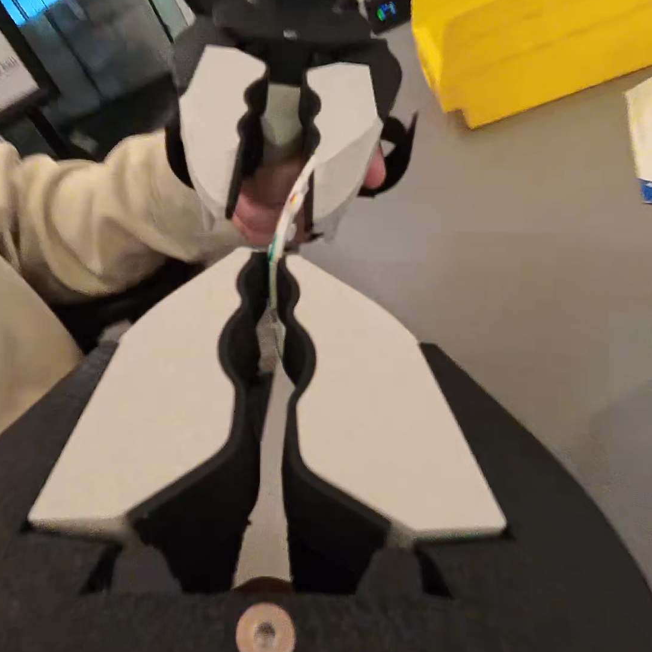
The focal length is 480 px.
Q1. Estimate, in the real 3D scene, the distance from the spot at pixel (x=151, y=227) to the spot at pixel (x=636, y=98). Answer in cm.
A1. 37.8

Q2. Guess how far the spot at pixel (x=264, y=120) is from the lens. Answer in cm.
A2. 21.8

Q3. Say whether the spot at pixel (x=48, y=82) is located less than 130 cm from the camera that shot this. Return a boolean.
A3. True

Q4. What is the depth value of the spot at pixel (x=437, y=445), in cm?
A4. 7.8

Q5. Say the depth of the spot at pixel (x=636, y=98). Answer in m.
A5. 0.387

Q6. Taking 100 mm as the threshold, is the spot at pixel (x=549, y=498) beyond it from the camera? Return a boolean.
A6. False

